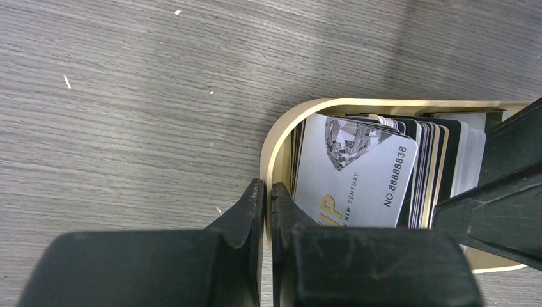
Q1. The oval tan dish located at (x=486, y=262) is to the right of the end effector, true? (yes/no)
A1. Yes

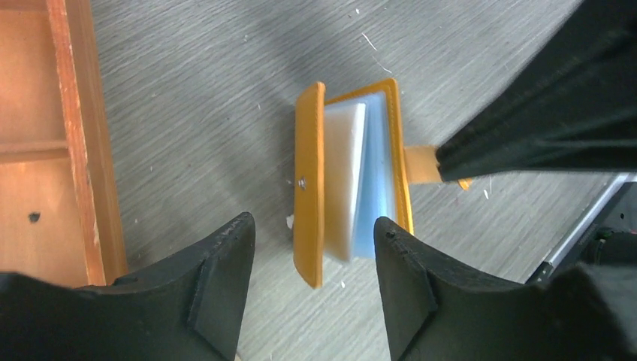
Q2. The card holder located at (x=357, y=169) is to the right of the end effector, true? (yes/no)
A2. Yes

